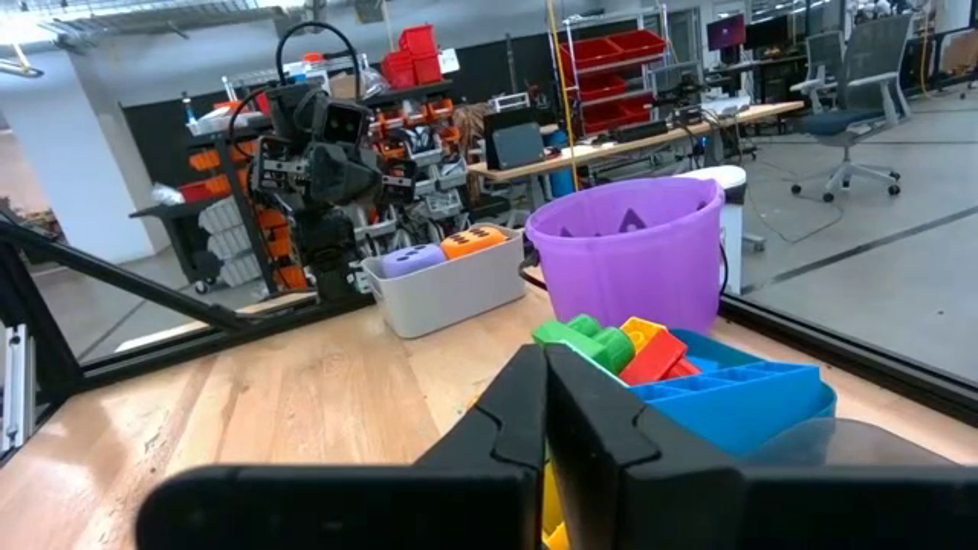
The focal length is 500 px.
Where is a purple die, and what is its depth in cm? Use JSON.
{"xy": [410, 260], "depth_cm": 61.7}
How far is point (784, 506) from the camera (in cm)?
3.5
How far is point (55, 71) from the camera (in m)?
4.336
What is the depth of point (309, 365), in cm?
58.1
